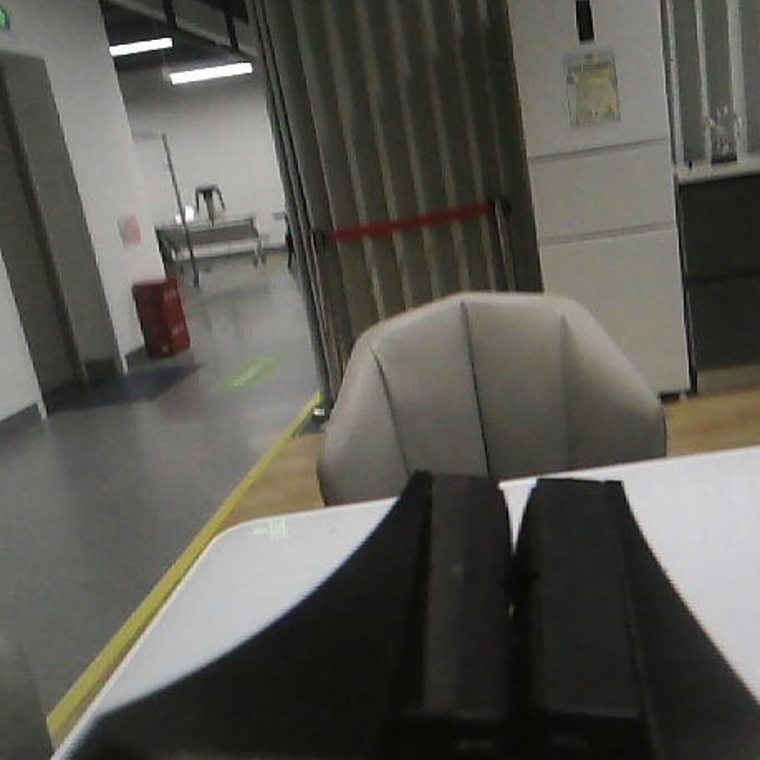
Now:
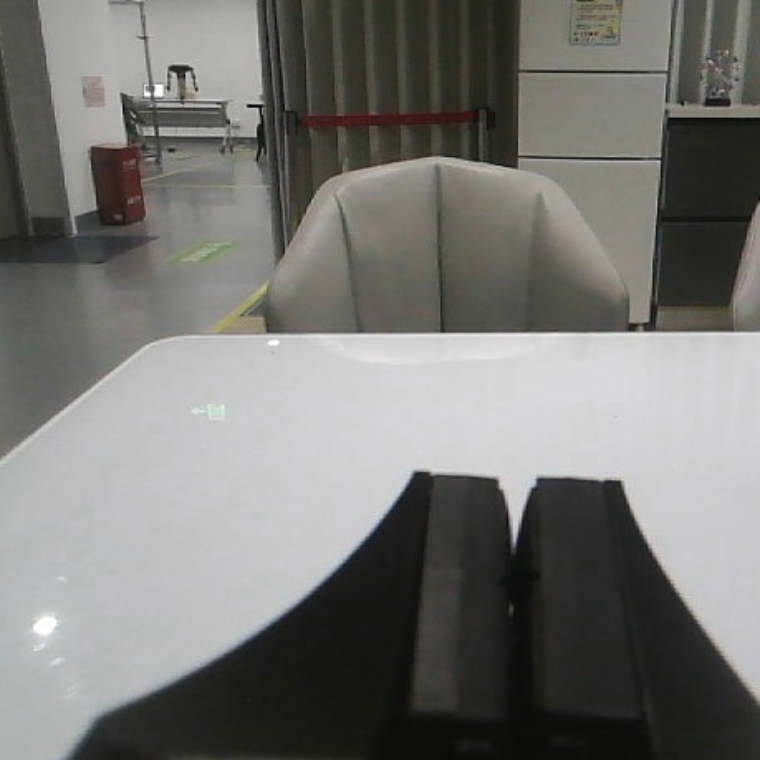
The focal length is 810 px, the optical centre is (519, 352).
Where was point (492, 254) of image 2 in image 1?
[526, 382]
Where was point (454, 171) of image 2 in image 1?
[479, 307]
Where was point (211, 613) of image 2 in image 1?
out of view
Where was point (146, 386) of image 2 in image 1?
[220, 589]
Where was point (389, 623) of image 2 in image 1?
on the gripper
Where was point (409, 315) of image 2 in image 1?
[455, 452]
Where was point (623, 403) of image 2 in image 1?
[672, 550]
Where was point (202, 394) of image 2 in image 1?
[273, 593]
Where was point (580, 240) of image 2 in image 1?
[608, 359]
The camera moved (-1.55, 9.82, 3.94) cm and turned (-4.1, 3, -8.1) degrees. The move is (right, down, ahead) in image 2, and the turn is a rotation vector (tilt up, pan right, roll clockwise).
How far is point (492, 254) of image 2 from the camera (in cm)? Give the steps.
Same point in image 1: (526, 382)
Lens distortion: small
Without the rotation = (526, 382) rotated by (4.1, -3, 8.1) degrees = (483, 322)
Parallax in y = 322 − 254 = 68 px
Pixels from centre = 322 − 352 = -30 px
Depth = (focal length × move down − pixels from centre × move ahead) / parallax = (810 × 9.82 − (-30) × 3.94) / 68 = (7954.2 − (-118.2)) / 68 = 8072.4 / 68 = 118.7 cm
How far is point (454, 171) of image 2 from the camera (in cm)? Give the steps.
Same point in image 1: (479, 307)
Lens distortion: small
Without the rotation = (479, 307) rotated by (4.1, -3, 8.1) degrees = (447, 240)
Parallax in y = 240 − 171 = 69 px
Pixels from centre = 240 − 352 = -112 px
Depth = (focal length × move down − pixels from centre × move ahead) / parallax = (810 × 9.82 − (-112) × 3.94) / 69 = (7954.2 − (-441.28)) / 69 = 8395.48 / 69 = 121.7 cm
